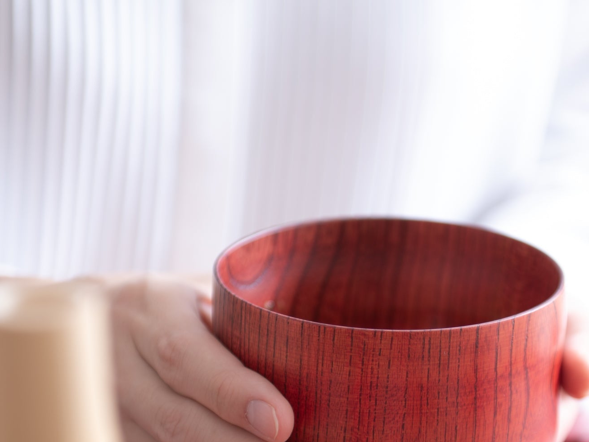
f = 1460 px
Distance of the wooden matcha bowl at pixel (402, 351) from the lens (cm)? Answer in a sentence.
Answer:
I'd say 45.2 centimeters.
